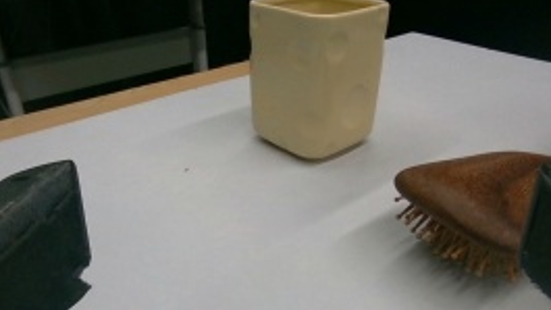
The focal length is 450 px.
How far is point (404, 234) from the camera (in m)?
0.278
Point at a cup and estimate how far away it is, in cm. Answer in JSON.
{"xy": [317, 71], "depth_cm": 30.5}
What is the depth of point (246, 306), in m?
0.226
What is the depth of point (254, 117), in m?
0.369
